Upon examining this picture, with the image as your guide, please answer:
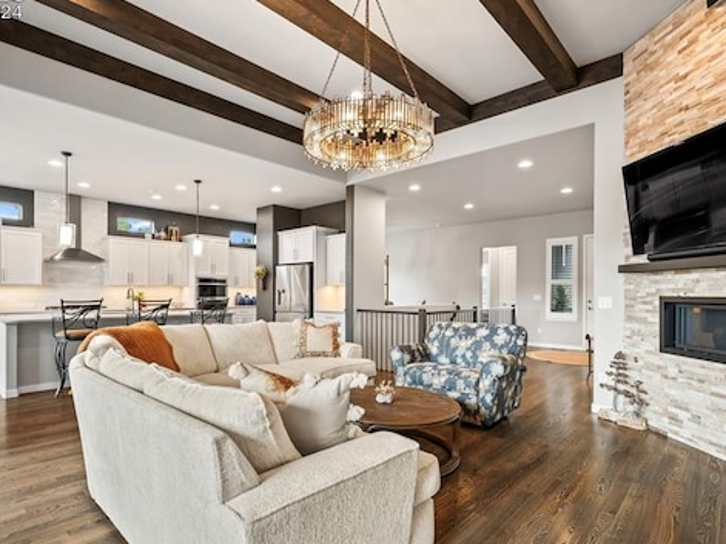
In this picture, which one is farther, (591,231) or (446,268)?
(446,268)

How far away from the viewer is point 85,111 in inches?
148

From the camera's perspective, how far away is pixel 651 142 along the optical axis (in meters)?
3.99

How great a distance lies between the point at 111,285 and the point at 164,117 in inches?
181

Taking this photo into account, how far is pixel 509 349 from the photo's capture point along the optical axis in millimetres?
4089

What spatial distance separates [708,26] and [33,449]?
6.13 meters

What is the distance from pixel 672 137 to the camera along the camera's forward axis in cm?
379

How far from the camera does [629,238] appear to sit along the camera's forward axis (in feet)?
13.7

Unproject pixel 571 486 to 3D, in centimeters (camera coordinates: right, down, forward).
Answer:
(132, 139, 272)

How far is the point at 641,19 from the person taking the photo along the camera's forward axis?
3.83 meters

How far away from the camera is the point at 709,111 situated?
349 centimetres

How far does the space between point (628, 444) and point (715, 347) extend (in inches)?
39.4

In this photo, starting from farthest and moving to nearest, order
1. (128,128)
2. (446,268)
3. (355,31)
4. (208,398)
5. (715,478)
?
(446,268)
(128,128)
(355,31)
(715,478)
(208,398)

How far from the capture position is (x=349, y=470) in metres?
1.40

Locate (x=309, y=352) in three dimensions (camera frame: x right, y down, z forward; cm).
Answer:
(-63, 92, 459)

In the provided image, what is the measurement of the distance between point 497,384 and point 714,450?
1.58 m

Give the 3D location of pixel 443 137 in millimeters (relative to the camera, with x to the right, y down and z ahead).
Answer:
(1008, -1738, 5640)

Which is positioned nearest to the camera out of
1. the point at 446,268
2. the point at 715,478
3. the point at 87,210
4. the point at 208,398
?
the point at 208,398

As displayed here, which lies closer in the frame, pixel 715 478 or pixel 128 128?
pixel 715 478

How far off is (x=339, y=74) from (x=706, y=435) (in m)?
4.44

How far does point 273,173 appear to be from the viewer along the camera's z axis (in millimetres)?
5855

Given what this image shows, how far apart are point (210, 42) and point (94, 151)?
2.31 metres

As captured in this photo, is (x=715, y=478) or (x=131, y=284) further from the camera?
(x=131, y=284)
